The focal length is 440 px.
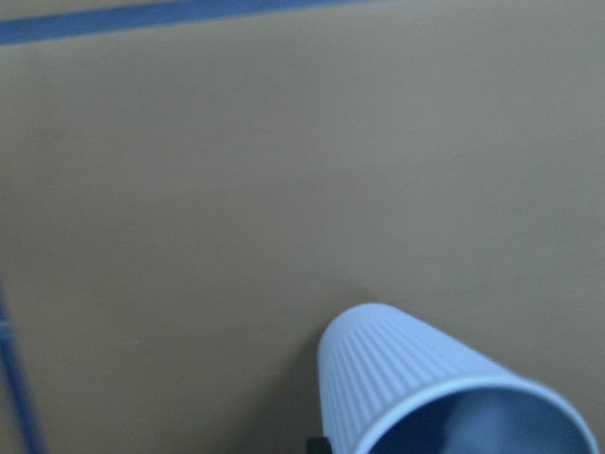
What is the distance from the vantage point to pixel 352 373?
0.588 feet

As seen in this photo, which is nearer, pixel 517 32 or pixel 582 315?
pixel 517 32

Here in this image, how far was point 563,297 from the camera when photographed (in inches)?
10.73

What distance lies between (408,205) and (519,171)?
68 mm

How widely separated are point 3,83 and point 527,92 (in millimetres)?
267

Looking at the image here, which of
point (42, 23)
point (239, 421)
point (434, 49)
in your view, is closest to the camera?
point (42, 23)

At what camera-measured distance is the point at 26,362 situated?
9.14 inches

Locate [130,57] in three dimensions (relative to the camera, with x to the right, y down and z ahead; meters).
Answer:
(-0.083, -0.083, 0.211)

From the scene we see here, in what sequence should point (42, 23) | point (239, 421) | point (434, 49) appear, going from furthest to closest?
point (239, 421)
point (434, 49)
point (42, 23)

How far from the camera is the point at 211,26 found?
0.213m

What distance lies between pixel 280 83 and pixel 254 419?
0.190m

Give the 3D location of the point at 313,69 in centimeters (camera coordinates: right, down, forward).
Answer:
(0.5, -8.2, 22.5)

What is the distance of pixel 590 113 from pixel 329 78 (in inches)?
6.01

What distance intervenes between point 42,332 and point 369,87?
21.5 cm

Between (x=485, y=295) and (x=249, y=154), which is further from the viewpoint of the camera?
(x=485, y=295)

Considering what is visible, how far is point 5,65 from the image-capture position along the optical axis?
8.00 inches

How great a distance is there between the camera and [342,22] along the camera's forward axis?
22.2cm

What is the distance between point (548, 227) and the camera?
0.261m

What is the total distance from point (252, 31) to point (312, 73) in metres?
0.035

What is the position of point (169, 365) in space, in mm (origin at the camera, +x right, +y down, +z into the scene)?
(-74, 76, 244)

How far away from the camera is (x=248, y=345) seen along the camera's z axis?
0.249 m

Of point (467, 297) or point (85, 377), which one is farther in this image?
point (467, 297)

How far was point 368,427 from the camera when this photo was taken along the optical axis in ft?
0.490
